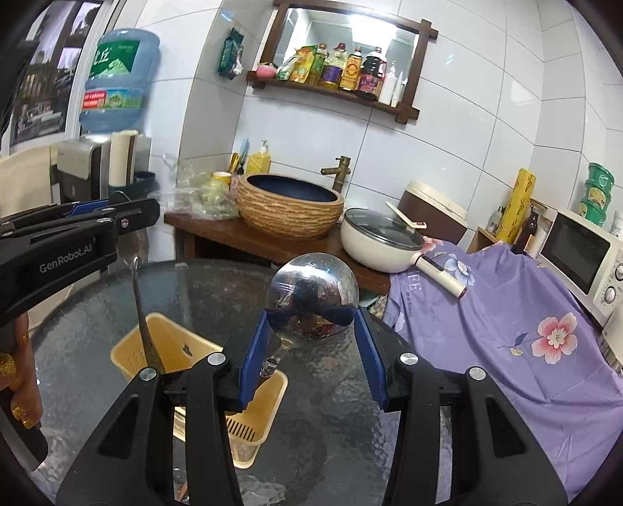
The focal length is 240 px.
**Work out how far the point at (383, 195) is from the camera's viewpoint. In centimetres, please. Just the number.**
103.5

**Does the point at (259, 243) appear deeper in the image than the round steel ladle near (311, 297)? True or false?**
True.

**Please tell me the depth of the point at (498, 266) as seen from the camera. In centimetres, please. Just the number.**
73.2

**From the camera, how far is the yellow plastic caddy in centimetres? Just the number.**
19.6

